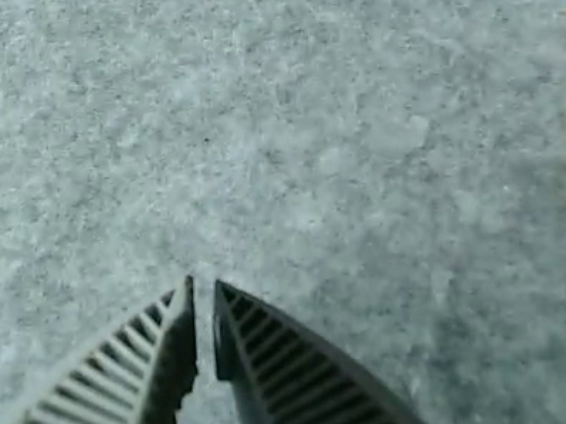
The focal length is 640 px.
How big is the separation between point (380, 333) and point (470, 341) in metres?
0.020

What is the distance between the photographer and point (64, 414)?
90mm

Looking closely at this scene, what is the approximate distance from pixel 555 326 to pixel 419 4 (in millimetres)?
93

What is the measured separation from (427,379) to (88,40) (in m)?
0.133

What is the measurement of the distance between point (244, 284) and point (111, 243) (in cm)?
3.8

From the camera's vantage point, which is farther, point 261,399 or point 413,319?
point 413,319

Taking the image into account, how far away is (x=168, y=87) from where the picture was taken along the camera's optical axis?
0.181m

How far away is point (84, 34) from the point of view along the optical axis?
190 mm

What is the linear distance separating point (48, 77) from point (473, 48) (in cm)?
12.1

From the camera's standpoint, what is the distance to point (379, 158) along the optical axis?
0.169 metres

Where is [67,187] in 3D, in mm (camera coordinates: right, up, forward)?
(-59, 7, 174)

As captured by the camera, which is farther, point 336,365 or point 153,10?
point 153,10

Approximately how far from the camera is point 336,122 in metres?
0.173

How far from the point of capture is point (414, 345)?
0.154 meters

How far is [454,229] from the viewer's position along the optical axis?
162 millimetres

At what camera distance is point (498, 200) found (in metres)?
0.163

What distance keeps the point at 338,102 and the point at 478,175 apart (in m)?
0.041

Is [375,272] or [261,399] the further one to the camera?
[375,272]

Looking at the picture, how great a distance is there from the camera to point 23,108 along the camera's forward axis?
0.183 meters

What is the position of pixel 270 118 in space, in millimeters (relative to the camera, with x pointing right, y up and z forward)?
(-3, 26, 175)

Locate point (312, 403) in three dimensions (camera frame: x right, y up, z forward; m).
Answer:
(0.004, -0.027, 0.093)
